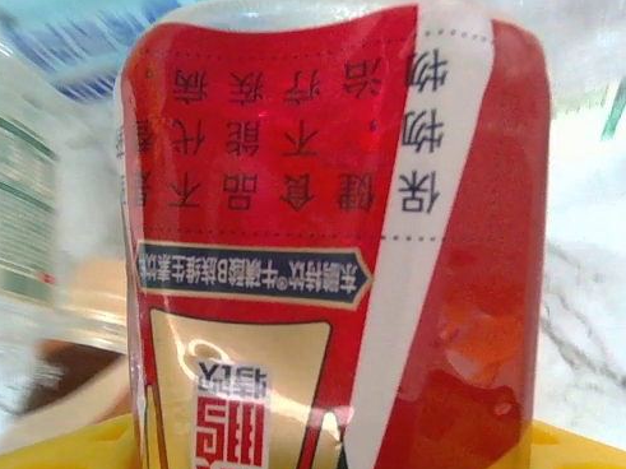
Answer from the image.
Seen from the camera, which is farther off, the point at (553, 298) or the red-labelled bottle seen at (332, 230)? the point at (553, 298)
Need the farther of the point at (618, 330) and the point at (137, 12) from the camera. the point at (137, 12)
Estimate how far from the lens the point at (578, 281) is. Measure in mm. 140 millimeters
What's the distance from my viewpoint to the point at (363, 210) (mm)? 52 millimeters
